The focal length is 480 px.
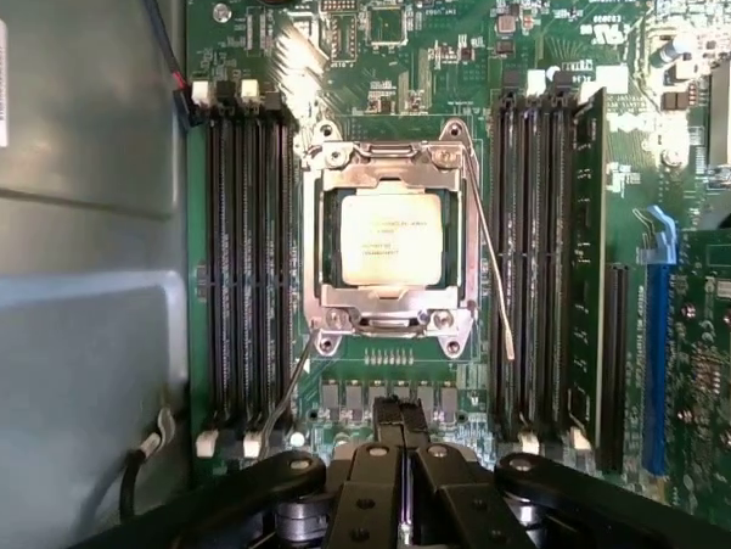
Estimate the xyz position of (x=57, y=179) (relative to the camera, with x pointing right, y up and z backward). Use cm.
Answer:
(-8.6, 2.6, -13.1)

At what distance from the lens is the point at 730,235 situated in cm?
16.2

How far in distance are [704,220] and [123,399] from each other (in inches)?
8.89

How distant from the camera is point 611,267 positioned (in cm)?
19.9

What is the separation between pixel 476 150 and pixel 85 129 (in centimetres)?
14.8

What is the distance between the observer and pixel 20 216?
11.7cm

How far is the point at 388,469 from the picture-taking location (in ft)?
0.341

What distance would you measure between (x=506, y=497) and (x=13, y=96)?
0.483ft

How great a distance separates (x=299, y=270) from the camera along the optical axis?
0.212 meters

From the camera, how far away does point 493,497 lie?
8.7 cm

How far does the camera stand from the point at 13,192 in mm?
115

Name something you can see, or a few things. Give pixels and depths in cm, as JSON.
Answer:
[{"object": "green motherboard", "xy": [384, 51], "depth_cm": 20.7}, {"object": "metal-framed socket", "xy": [392, 319], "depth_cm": 20.4}, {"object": "cpu", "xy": [392, 235], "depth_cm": 20.1}]

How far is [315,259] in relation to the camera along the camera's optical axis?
208mm

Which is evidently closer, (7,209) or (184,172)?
(7,209)

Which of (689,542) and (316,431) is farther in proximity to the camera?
(316,431)

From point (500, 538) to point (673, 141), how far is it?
0.196 meters

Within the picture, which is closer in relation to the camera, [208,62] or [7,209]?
[7,209]

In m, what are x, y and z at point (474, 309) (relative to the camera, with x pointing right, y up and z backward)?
(0.047, -0.015, -0.208)
